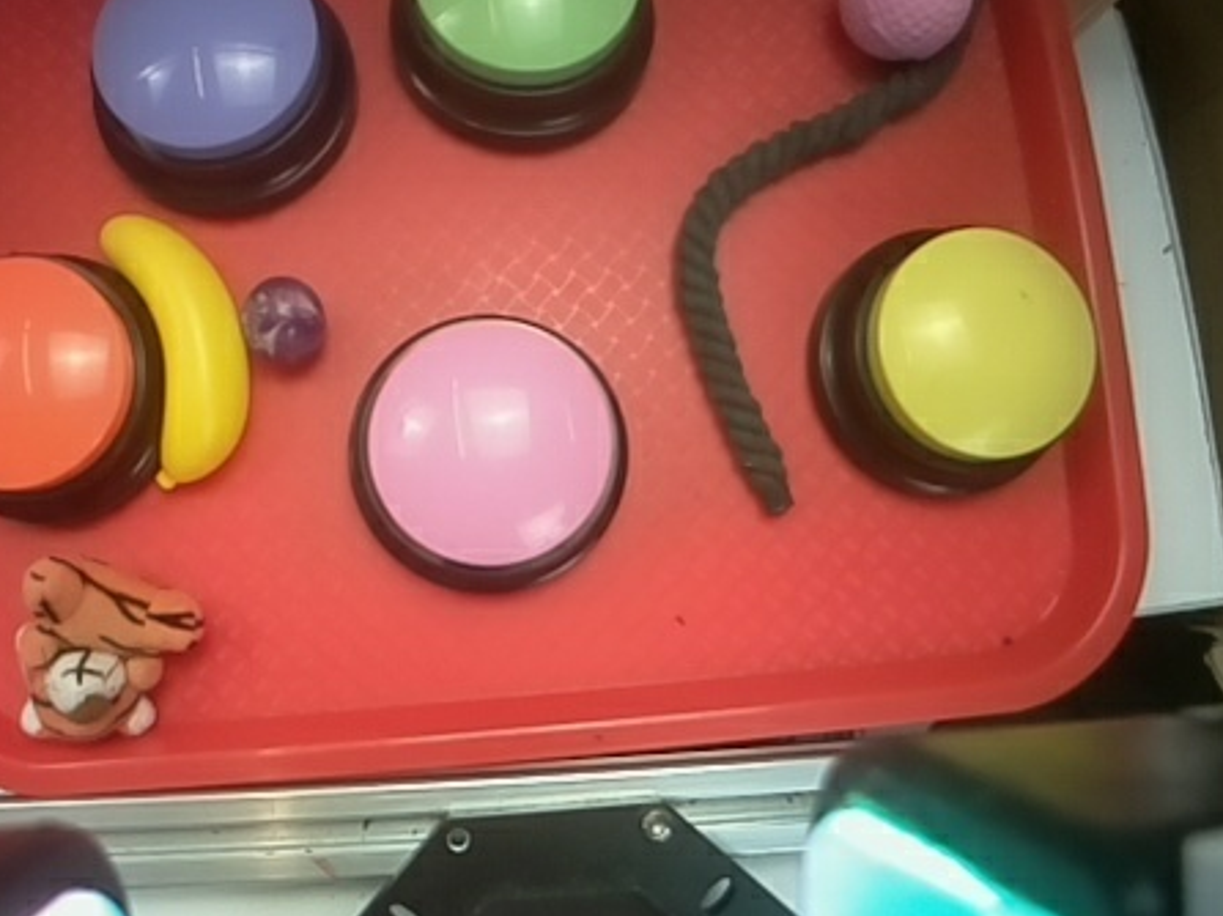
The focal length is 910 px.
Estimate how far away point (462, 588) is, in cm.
28.3
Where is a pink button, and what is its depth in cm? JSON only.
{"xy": [489, 448], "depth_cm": 26.2}
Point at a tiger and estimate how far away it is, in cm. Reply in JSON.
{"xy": [97, 643], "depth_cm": 26.5}
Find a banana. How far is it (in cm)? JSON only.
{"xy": [193, 344], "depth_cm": 27.1}
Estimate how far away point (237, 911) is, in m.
0.287
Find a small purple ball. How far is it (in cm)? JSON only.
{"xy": [286, 319], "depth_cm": 26.8}
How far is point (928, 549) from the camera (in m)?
0.289
